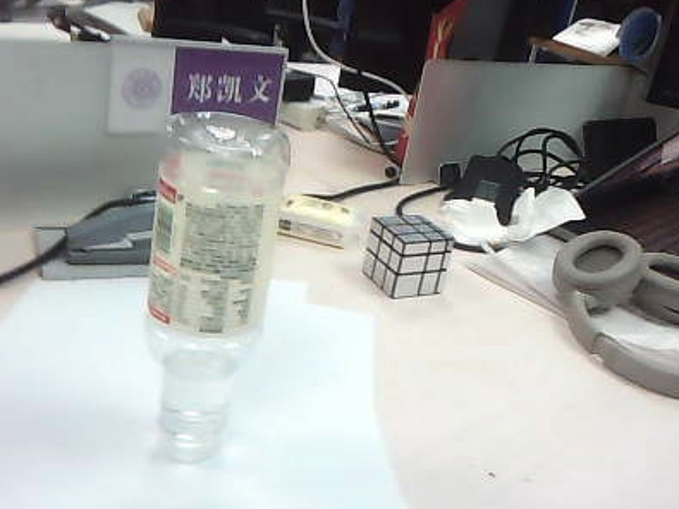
Not the length, the width: how wide is the bottle @ (207,275), in millimeters?
62 millimetres
Give the true size of the bottle @ (207,275) along its longest axis. (in millimeters)
205 millimetres
